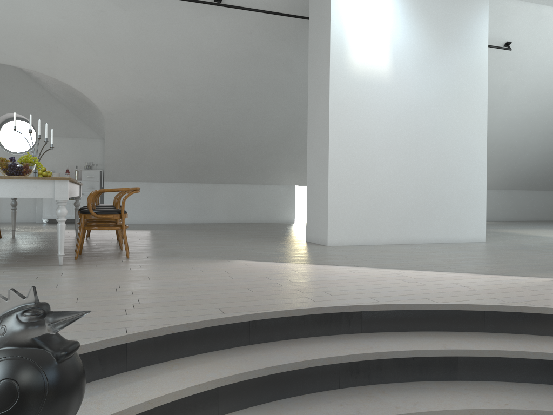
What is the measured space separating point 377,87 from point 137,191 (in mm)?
3563

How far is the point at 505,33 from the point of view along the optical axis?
898 cm

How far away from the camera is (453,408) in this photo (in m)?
2.30

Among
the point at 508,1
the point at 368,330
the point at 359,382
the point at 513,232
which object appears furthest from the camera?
the point at 513,232

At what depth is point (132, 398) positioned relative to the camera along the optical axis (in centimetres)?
195

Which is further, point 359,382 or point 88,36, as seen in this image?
point 88,36

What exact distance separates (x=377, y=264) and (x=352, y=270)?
1.65 feet

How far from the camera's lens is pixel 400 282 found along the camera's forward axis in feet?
12.2

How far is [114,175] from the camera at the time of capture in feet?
33.1

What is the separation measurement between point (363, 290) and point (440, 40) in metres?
4.95

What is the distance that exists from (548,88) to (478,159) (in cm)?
486

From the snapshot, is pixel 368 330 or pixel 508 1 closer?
pixel 368 330

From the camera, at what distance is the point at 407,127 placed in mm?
6753

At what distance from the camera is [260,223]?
11166mm

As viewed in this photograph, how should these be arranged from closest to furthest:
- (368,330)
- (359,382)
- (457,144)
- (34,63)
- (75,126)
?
(359,382), (368,330), (457,144), (34,63), (75,126)

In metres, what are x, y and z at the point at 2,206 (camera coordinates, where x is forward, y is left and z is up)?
(10.25, 5.86, -0.29)

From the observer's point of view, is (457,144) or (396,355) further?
(457,144)

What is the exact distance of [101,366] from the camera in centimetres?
216

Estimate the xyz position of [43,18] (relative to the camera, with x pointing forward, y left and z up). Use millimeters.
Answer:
(6954, 3385, 2541)

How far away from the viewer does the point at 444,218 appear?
697 centimetres

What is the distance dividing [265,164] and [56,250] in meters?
5.96

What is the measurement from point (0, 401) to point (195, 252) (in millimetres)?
4242

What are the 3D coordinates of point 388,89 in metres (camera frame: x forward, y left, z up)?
(6.65, -1.56, 1.44)
